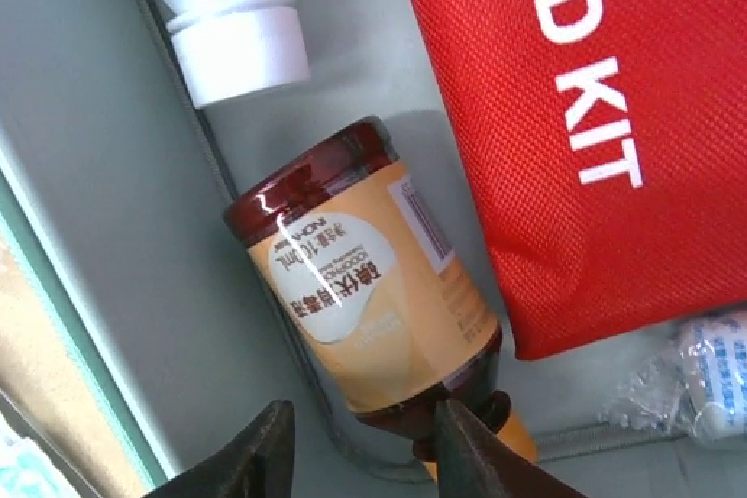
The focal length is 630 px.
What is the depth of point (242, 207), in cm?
14.0
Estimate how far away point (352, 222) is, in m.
0.138
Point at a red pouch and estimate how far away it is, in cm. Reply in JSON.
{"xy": [714, 135], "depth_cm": 12.8}
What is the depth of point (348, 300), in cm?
14.2
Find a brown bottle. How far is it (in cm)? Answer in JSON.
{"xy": [339, 233], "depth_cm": 13.8}
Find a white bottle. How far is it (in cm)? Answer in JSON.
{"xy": [238, 36], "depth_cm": 13.2}
